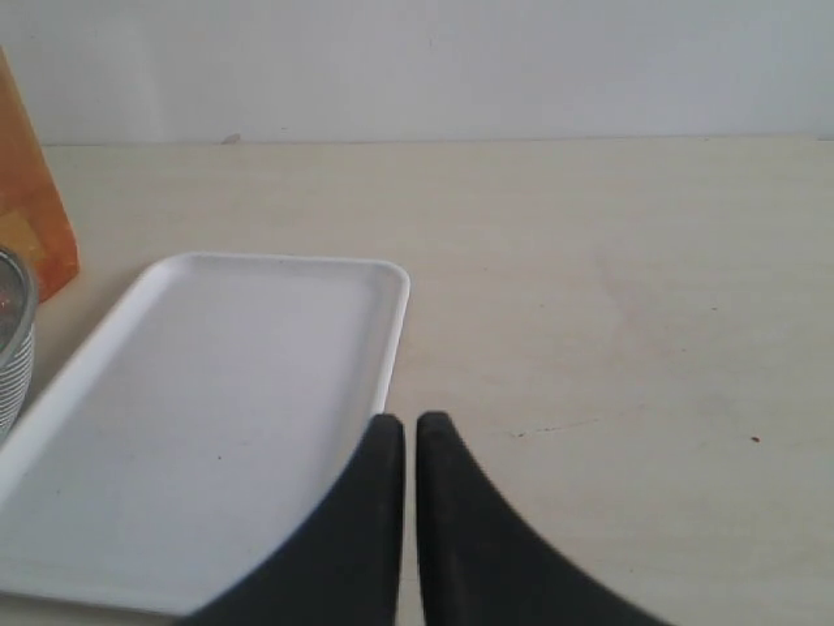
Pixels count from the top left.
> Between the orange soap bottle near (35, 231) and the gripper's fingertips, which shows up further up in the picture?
the orange soap bottle near (35, 231)
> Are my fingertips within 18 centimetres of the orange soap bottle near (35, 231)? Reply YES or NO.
NO
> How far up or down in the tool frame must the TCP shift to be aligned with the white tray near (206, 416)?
down 13.0 centimetres
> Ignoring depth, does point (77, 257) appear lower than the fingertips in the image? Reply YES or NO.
NO
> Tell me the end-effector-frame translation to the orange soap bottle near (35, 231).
left 25.1 centimetres, down 4.7 centimetres and forward 32.3 centimetres
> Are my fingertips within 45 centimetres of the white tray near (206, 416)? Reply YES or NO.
YES
